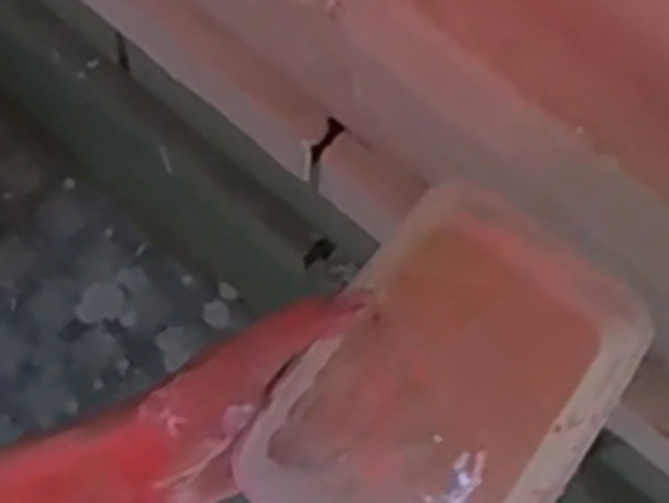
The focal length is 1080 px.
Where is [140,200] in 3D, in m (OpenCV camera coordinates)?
(-0.289, -0.076, 1.601)

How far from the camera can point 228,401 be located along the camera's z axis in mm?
413

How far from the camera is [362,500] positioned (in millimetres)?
439

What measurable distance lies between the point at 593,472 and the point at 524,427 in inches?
25.31

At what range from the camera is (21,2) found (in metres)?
1.171

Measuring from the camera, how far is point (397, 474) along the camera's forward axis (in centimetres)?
45.0

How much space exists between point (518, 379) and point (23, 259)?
1.243 m

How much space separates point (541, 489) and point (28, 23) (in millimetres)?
926

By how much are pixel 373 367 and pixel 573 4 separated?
220 millimetres

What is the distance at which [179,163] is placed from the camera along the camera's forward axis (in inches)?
62.28

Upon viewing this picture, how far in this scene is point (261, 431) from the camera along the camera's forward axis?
1.400 ft

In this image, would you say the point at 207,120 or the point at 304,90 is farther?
the point at 207,120

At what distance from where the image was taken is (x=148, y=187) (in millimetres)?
1602

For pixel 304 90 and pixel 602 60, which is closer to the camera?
pixel 602 60

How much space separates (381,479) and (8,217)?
126.5 centimetres

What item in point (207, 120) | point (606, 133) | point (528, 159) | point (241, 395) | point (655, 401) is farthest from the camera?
point (207, 120)

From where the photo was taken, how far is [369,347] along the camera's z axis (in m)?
0.481

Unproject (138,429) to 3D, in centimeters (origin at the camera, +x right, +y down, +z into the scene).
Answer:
(-7.6, 6.9, 41.4)

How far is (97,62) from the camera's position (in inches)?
44.39

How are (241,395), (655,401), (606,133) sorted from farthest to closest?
(655,401) → (606,133) → (241,395)

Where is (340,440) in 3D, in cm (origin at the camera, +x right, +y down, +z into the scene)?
(0.2, 8.2, 46.4)

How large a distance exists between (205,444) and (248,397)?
2.5 centimetres

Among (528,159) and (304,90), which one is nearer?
(528,159)
